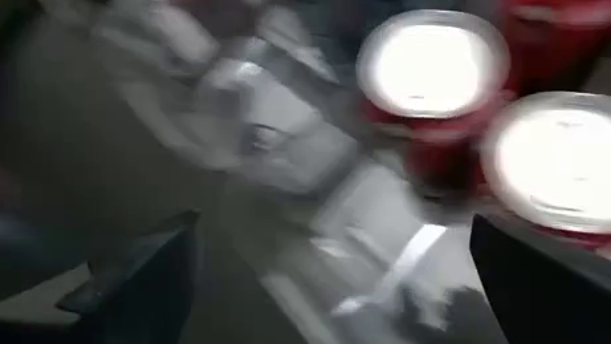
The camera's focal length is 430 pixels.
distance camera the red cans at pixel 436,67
Approximately 183 mm.
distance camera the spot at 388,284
Approximately 286 mm.
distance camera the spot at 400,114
Approximately 184 mm.
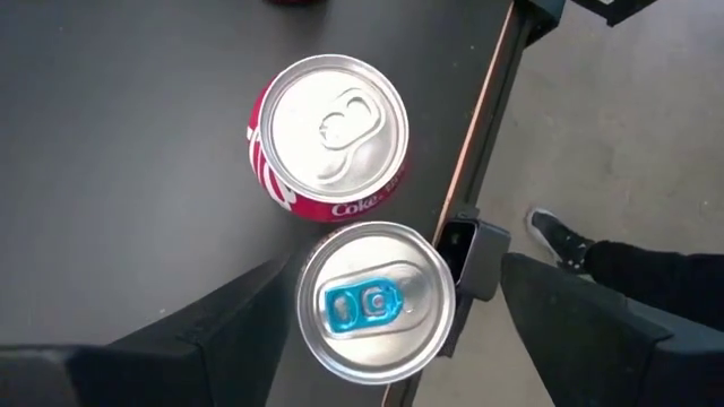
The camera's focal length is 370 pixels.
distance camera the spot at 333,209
Approximately 134 mm.
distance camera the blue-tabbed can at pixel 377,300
Approximately 117 mm.
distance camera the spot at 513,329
Approximately 1118 mm.
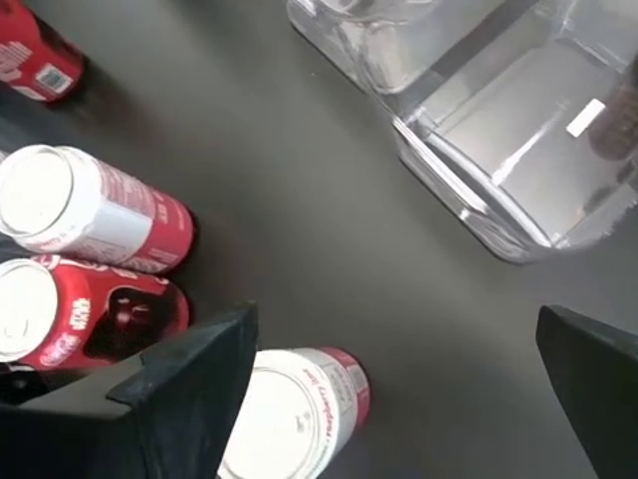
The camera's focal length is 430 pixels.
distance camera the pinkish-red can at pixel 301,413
Approximately 201 mm.
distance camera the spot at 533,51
Approximately 328 mm.
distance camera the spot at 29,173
Approximately 265 mm.
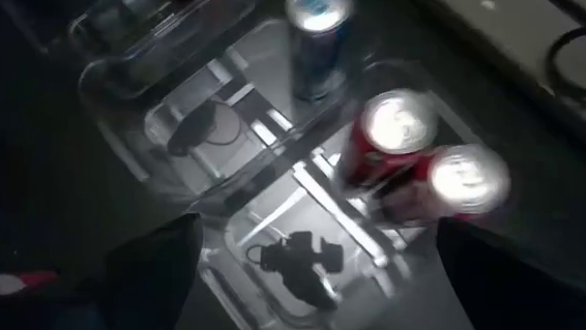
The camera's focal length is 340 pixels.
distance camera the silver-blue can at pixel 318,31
Approximately 278 mm.
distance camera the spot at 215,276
Approximately 369 mm.
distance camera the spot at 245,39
Approximately 435 mm.
